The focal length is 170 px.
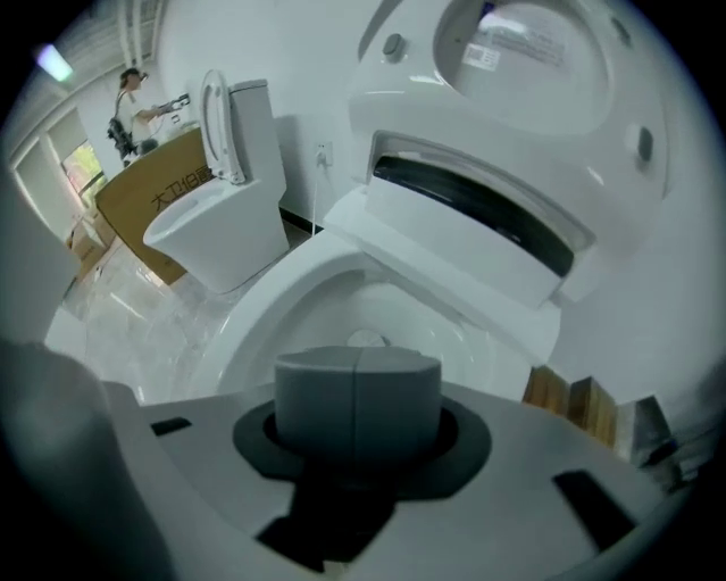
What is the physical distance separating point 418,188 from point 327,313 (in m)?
0.260

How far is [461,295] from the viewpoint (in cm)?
20.1

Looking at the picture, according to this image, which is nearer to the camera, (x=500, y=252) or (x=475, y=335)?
(x=500, y=252)

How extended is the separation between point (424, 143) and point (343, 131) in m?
0.393

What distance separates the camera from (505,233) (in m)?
0.158

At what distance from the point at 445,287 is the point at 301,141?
70.3 centimetres

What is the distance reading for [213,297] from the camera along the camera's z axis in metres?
0.650

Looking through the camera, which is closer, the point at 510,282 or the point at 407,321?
the point at 510,282

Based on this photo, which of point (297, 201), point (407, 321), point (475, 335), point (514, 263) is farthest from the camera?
point (297, 201)

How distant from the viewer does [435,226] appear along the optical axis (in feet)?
0.660

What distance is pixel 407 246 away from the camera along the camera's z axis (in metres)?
0.232

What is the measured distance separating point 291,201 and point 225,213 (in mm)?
402

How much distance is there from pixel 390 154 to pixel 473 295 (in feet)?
0.760

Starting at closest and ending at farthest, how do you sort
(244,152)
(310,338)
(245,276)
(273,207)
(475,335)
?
(475,335) < (310,338) < (244,152) < (273,207) < (245,276)

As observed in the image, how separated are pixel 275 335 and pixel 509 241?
33.4 cm

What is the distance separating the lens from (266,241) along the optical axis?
0.681 m

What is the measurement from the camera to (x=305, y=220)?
843 millimetres

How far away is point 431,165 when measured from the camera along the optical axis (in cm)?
18.9

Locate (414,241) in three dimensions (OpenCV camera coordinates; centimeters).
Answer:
(7.1, -6.8, 22.9)

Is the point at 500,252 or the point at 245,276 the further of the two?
the point at 245,276

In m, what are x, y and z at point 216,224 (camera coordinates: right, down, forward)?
(-0.497, -0.223, 0.454)

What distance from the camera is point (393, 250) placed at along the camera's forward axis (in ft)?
0.775

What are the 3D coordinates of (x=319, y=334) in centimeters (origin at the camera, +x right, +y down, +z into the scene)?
(-8.4, 8.6, 32.1)
